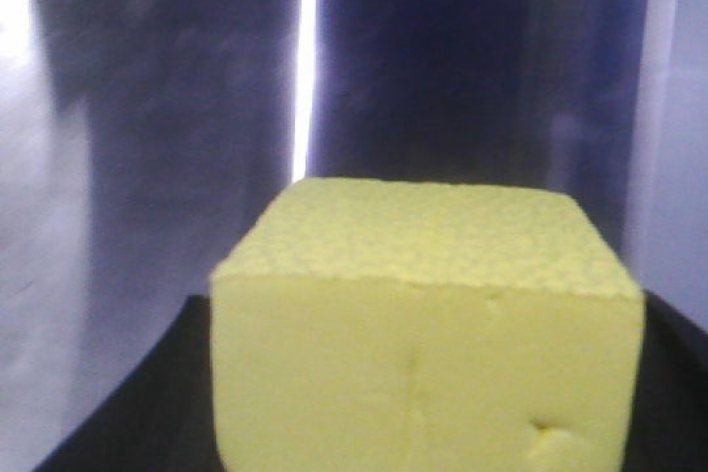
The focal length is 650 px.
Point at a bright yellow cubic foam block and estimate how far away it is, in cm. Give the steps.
Pixel: (424, 340)
Opposite edges: (211, 338), (640, 338)
Size in pixels = 640 - 211 = 429 px
Physical size ≈ 5.5 cm
Depth = focal length × physical size / size in pixels = 650 × 5.5 / 429 = 8.3 cm
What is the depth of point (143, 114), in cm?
22.6
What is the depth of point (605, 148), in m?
0.207
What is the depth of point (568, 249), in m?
0.093
